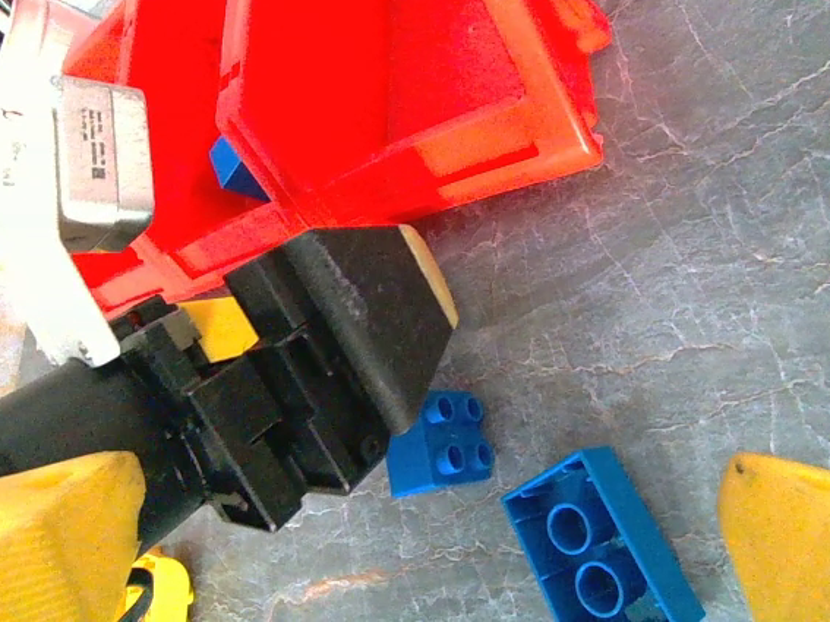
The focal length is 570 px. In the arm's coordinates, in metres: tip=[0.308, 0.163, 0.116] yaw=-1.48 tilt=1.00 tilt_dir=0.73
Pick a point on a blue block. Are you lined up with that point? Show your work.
Blue block: at (602, 559)
Spot straight below the gripper: (667, 461)
Gap right in the image: about -0.013 m
Gap up in the image: about -0.025 m
Image right, in the arm's axes = (cos(yaw), sin(yaw)) = (cos(-1.48), sin(-1.48)) = (0.091, -0.996)
Image up, in the arm's axes = (-sin(yaw), cos(yaw)) = (0.996, 0.091)
Move = gap right * image right + gap up * image up = -0.013 * (0.091, -0.996) + (-0.025) * (0.996, 0.091) = (-0.026, 0.011) m
New position = tip + move = (0.308, 0.163) + (-0.026, 0.011) = (0.282, 0.174) m
Distance to move = sqrt((-0.026)^2 + 0.011^2) = 0.028 m
Lined up (within 0.02 m)? 0.028 >= 0.02, so no
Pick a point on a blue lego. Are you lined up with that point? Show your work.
Blue lego: at (234, 176)
Spot straight below the gripper: (667, 461)
Gap right in the image: about -0.193 m
Gap up in the image: about 0.137 m
Image right, in the arm's axes = (cos(yaw), sin(yaw)) = (cos(-1.48), sin(-1.48)) = (0.091, -0.996)
Image up, in the arm's axes = (-sin(yaw), cos(yaw)) = (0.996, 0.091)
Move = gap right * image right + gap up * image up = -0.193 * (0.091, -0.996) + 0.137 * (0.996, 0.091) = (0.119, 0.205) m
New position = tip + move = (0.308, 0.163) + (0.119, 0.205) = (0.427, 0.368) m
Distance to move = sqrt(0.119^2 + 0.205^2) = 0.237 m
Lined up (within 0.02 m)? 0.237 >= 0.02, so no
